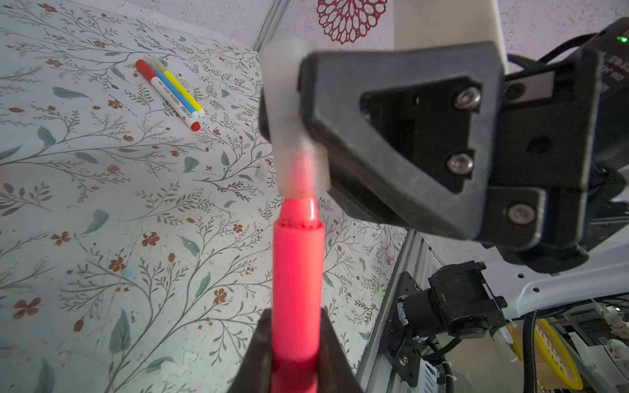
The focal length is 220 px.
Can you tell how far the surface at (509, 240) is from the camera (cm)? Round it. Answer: 8 centimetres.
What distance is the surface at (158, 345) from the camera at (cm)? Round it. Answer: 20 centimetres.
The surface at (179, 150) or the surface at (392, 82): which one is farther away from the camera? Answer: The surface at (179, 150).
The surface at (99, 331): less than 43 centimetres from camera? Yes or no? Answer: Yes.
